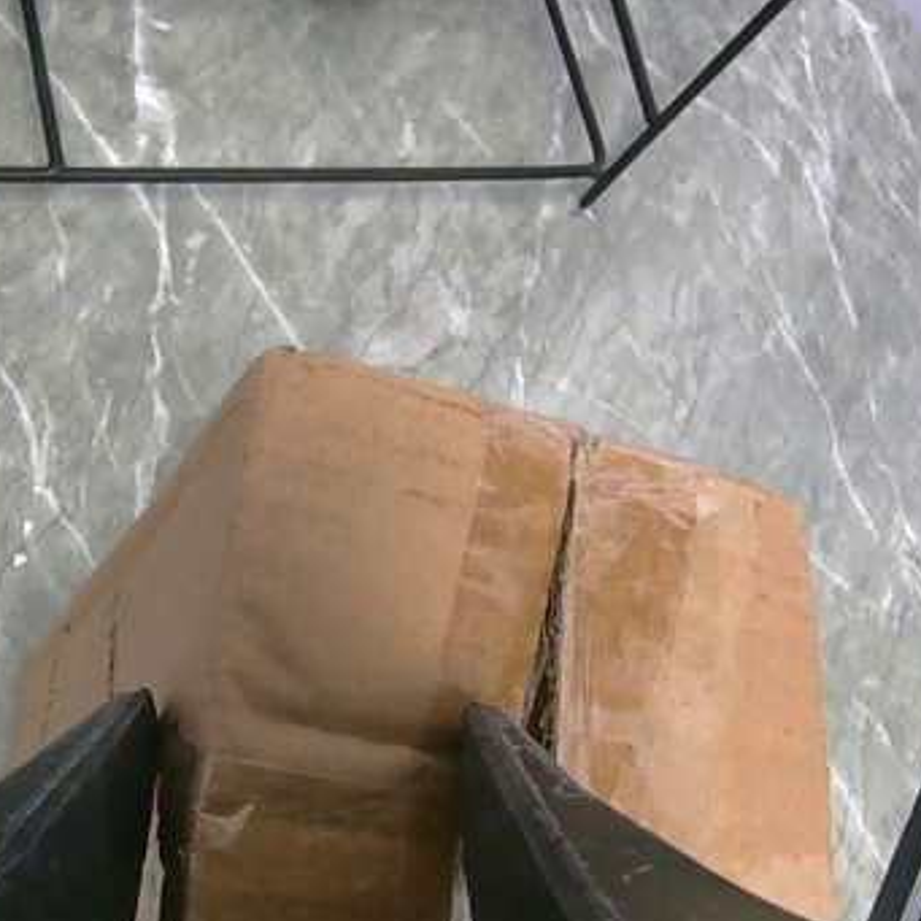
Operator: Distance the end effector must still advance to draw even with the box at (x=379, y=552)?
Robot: 1.2 centimetres
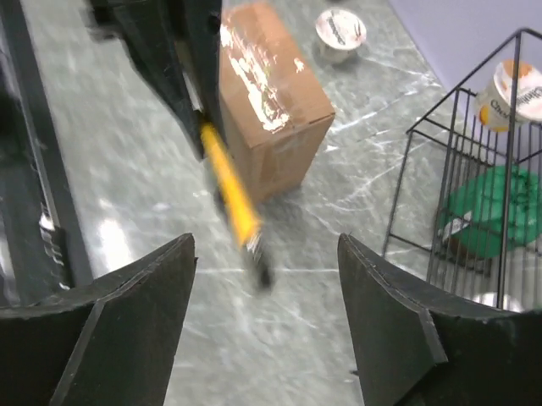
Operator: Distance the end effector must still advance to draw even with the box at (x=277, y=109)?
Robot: 20.7 centimetres
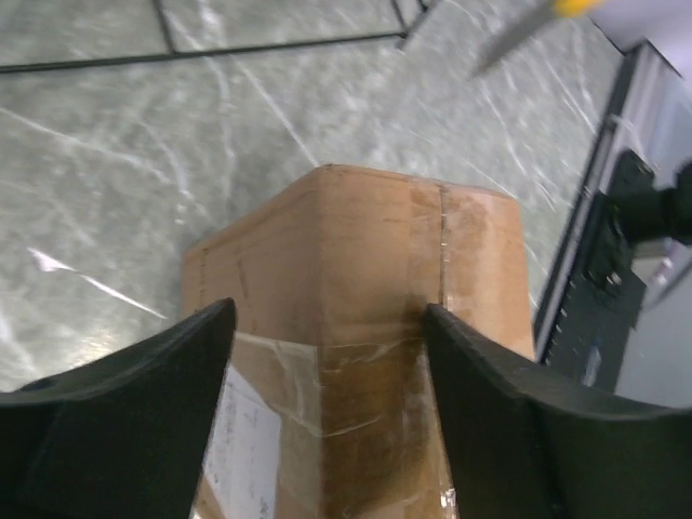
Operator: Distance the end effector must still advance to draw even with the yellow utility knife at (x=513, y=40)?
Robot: 5.7 centimetres
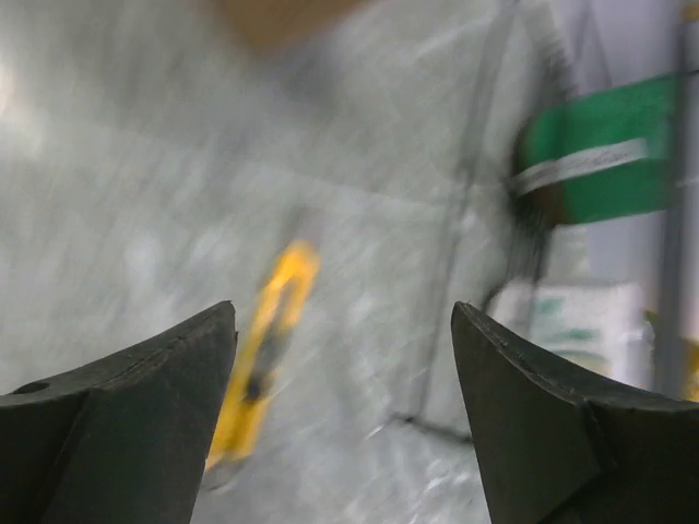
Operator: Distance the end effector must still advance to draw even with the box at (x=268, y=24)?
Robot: 14.7 centimetres
